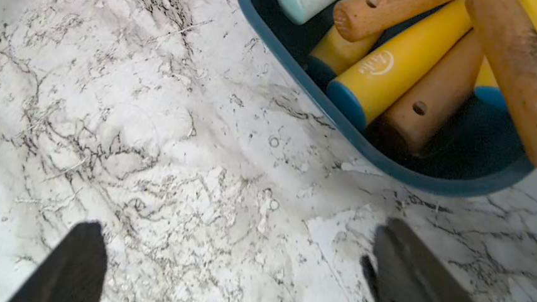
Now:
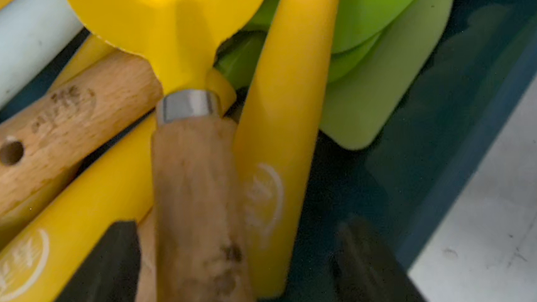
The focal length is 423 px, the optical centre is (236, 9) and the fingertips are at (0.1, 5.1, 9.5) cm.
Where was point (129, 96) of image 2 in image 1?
out of view
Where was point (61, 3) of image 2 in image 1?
out of view
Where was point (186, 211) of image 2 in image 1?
[506, 14]
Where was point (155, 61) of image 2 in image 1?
out of view
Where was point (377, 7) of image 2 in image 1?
out of view
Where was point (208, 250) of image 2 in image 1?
[524, 27]
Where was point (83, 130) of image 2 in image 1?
[407, 0]
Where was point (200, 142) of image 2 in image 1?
out of view
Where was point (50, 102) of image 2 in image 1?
out of view
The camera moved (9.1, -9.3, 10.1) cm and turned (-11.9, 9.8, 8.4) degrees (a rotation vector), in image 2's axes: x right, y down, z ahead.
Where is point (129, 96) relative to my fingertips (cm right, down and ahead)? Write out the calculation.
Match in image 1: out of view, so can't triangulate
Depth by eye ≈ 12.7 cm
Right of the camera ≈ -3.2 cm
Down from the camera ≈ 2.4 cm
Offset = (right, down, depth) - fingertips = (-3.2, 2.4, 12.7) - (0.1, 5.1, 9.5) = (-3.3, -2.7, 3.2) cm
Between the fingers? no
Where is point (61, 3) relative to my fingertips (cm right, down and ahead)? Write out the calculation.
Match in image 1: out of view, so can't triangulate
Depth by eye ≈ 13.8 cm
Right of the camera = (x - centre x) * depth / focal length = (61 - 236) * 13.8 / 423 = -5.7 cm
Down from the camera = (y - centre y) * depth / focal length = (3 - 9) * 13.8 / 423 = -0.2 cm
Offset = (right, down, depth) - fingertips = (-5.7, -0.2, 13.8) - (0.1, 5.1, 9.5) = (-5.8, -5.3, 4.3) cm
Between the fingers? no
